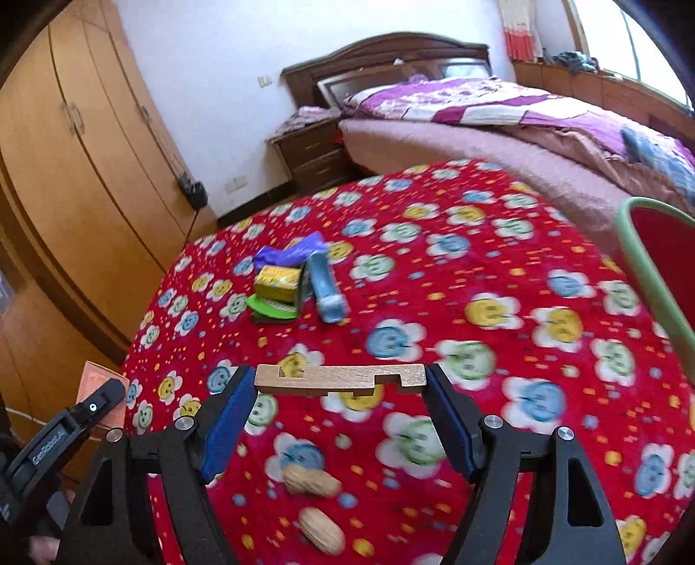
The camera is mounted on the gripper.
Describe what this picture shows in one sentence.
A black and blue gripper holds a notched wooden strip above a red flowered tablecloth with peanuts and a few colourful items on it, in a bedroom with a bed and wooden wardrobes.

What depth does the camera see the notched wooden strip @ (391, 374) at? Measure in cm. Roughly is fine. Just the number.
11

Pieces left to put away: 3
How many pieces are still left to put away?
3 pieces

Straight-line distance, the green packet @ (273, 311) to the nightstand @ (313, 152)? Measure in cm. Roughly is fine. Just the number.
162

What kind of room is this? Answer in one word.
Bedroom

